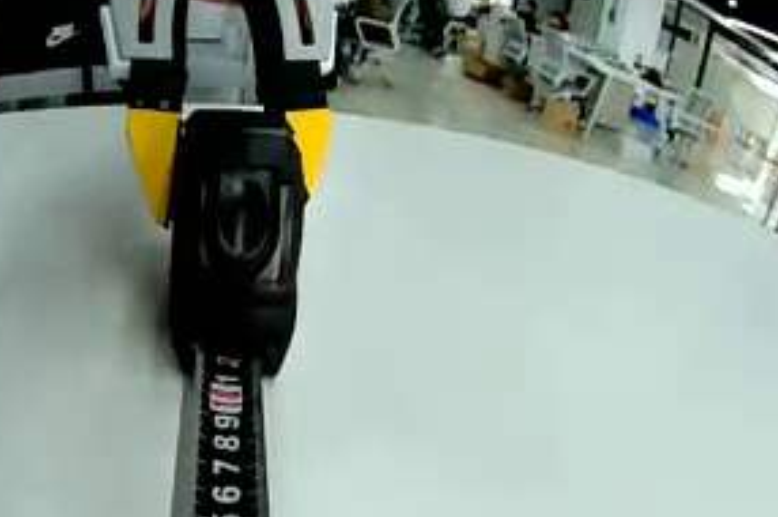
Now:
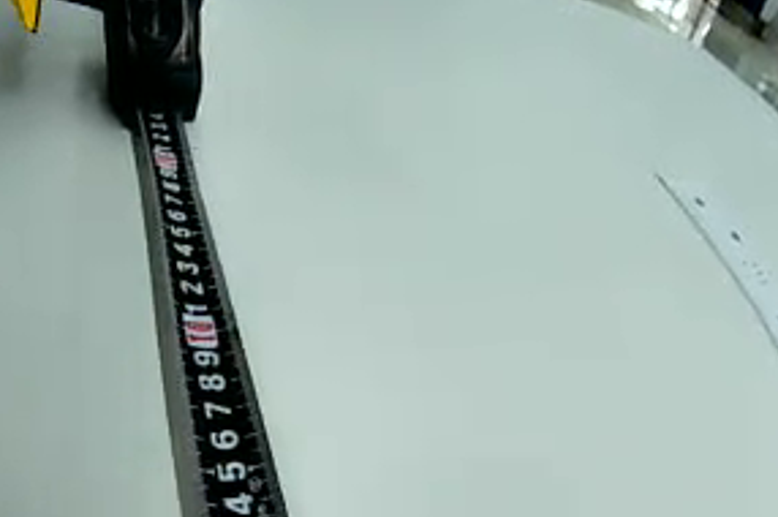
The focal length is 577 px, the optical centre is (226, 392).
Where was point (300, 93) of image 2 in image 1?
[417, 341]
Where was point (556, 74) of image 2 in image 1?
[696, 311]
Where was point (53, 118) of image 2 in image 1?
[95, 329]
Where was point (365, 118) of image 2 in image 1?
[496, 388]
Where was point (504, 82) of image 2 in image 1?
[647, 328]
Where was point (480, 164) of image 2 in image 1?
[628, 465]
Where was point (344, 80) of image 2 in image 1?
[470, 322]
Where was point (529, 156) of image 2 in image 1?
[680, 446]
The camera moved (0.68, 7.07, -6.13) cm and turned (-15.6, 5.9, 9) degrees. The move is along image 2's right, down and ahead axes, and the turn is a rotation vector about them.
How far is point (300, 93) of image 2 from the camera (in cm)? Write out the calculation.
Match in image 1: (417, 341)
Lens distortion: too large to triangulate
Depth ≈ 29.1 cm
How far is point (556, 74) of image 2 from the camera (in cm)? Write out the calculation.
Match in image 1: (696, 311)
Lens distortion: too large to triangulate
Depth ≈ 35.1 cm
